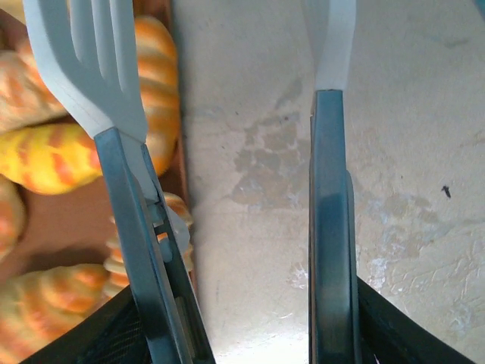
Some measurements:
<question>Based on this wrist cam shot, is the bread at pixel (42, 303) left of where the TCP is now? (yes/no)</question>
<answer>Yes.</answer>
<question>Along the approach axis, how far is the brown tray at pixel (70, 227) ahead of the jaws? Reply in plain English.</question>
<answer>Counting only the direction the gripper points, the brown tray at pixel (70, 227) is ahead of the jaw tips by 14.9 cm.</answer>
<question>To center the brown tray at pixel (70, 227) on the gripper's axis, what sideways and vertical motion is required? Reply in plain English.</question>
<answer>To line the gripper up with the brown tray at pixel (70, 227) in its own frame, it should move 16.3 cm left and 9.2 cm down.</answer>
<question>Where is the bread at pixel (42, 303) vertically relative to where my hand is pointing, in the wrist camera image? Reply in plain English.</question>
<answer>In the gripper's frame, the bread at pixel (42, 303) sits relative to its pointing line, up or down, at 12.0 cm down.</answer>
